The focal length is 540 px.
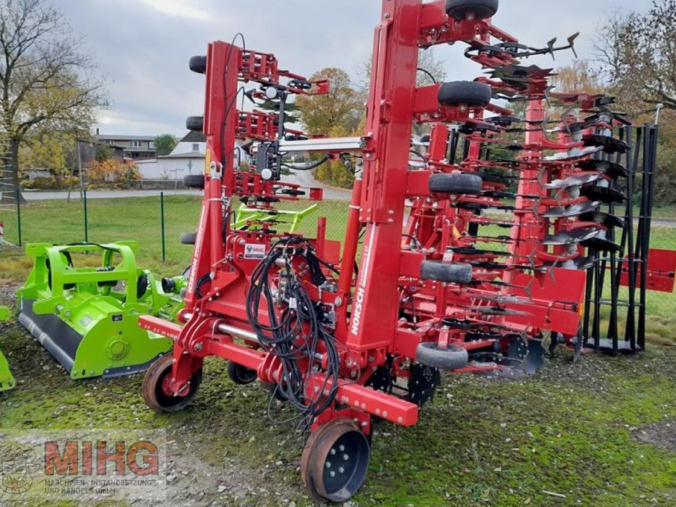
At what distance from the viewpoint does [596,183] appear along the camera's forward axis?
16.8ft

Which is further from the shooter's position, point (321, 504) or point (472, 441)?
point (472, 441)

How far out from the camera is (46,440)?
152 inches

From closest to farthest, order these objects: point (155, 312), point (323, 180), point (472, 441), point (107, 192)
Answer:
point (472, 441) → point (155, 312) → point (323, 180) → point (107, 192)

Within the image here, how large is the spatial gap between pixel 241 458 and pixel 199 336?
3.10 feet

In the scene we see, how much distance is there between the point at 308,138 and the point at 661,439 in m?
3.80

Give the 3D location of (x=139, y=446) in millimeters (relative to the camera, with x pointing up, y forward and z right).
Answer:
(-1387, 3843, -1428)

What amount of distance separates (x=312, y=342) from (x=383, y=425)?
1.25 metres

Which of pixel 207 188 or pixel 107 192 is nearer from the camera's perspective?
pixel 207 188

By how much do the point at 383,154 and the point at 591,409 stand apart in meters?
3.23

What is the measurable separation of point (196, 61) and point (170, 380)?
8.63 ft

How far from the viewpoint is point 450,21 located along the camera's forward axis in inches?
127

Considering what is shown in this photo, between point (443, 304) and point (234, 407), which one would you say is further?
point (234, 407)

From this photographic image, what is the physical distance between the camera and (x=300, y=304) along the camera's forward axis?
351cm

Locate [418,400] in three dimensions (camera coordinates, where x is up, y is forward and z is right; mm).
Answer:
(-1096, 4034, 597)

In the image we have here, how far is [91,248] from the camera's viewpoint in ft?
19.1

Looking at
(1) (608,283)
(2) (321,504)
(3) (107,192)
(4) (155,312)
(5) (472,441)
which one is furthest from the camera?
(3) (107,192)

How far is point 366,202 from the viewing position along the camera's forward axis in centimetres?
336

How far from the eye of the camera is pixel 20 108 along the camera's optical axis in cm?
2588

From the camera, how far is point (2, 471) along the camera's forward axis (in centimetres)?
345

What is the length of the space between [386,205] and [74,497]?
260 centimetres

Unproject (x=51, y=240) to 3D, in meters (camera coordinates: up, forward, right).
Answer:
(0.33, 14.08, -7.61)

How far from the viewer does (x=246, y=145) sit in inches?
176
